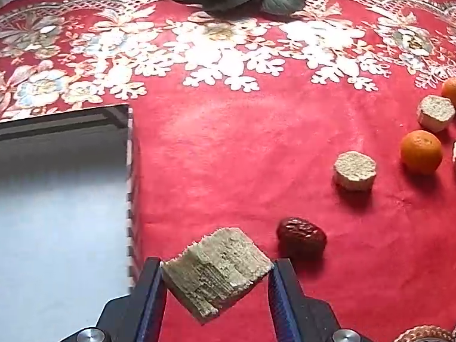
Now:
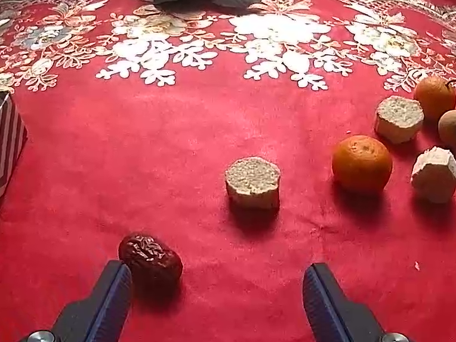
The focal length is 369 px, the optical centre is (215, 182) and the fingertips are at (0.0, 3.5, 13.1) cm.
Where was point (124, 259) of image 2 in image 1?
[284, 239]
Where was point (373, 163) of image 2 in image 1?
[433, 152]
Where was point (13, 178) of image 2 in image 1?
[141, 185]
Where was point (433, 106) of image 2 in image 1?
out of view
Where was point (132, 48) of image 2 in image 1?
[206, 56]
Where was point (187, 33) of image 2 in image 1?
[249, 40]
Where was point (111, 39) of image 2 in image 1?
[181, 46]
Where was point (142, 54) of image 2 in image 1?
[217, 62]
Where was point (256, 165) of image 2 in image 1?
[355, 157]
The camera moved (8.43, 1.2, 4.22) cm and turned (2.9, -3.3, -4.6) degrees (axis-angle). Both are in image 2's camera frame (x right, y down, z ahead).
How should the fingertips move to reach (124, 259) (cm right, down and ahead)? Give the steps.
In image 1: (284, 239)
Lens distortion: small
With the camera's turn undone = (284, 239) rotated by (-2.9, 3.3, 4.6) degrees = (301, 265)
Disparity in x = 301 − 124 = 177 px
Pixels from centre = 301 − 215 = 86 px
Depth = (focal length × move right − pixels from centre × move ahead) / disparity = (369 × 8.43 − 86 × 4.22) / 177 = (3110.67 − 362.92) / 177 = 2747.75 / 177 = 15.5 cm
Right of the camera ≈ -4.0 cm
Down from the camera ≈ 3.4 cm
Offset = (right, down, depth) − fingertips = (-4.0, 3.4, 15.5) − (0.0, 3.5, 13.1) = (-4.0, -0.1, 2.4) cm
Would the fingertips close on that exact spot? no
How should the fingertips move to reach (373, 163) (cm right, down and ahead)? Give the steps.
In image 1: (433, 152)
Lens distortion: too large to triangulate
Depth by eye ≈ 17.1 cm
Right of the camera ≈ 7.8 cm
Down from the camera ≈ -0.9 cm
Offset = (right, down, depth) − fingertips = (7.8, -0.9, 17.1) − (0.0, 3.5, 13.1) = (7.8, -4.4, 4.0) cm
Would the fingertips close on that exact spot? no
